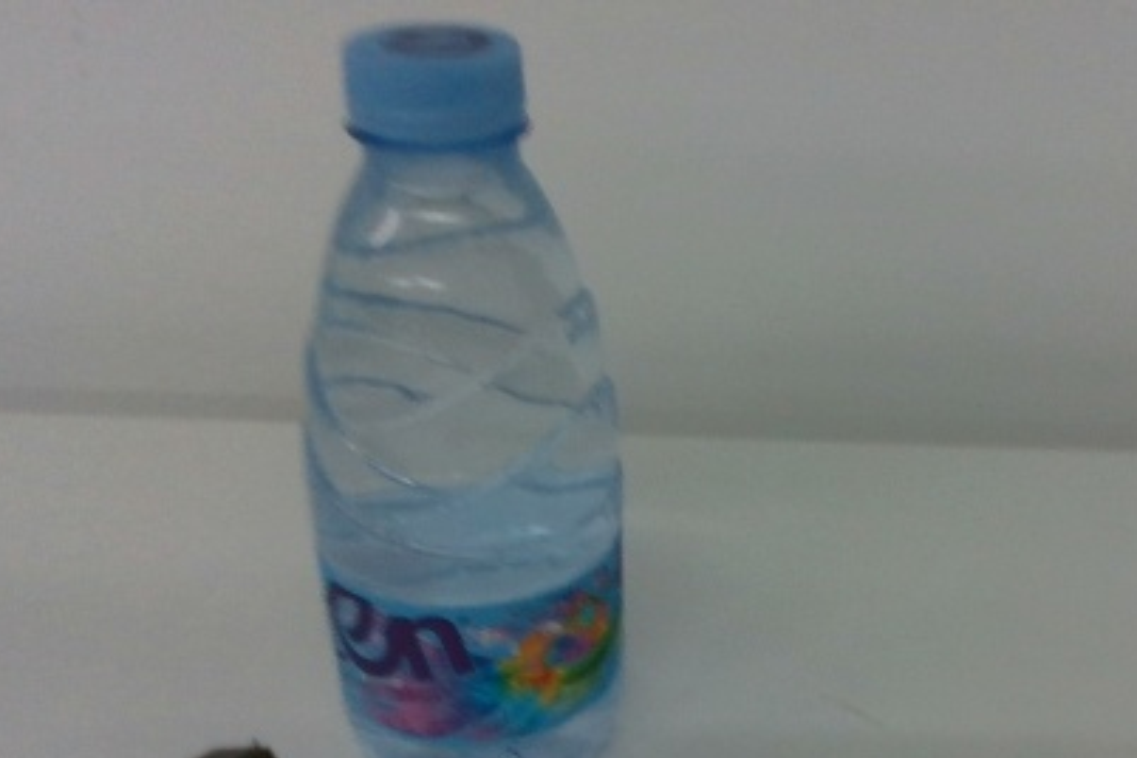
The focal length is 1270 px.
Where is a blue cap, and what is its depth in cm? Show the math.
Pixel: (436, 89)
Edge pixels: (346, 84), (521, 84)
Size in pixels = 521 − 346 = 175 px
Physical size ≈ 3.0 cm
Depth = focal length × physical size / size in pixels = 1270 × 3.0 / 175 = 21.8 cm
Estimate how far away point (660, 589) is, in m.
0.371
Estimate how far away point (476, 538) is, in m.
0.246
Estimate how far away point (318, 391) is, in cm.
24.3
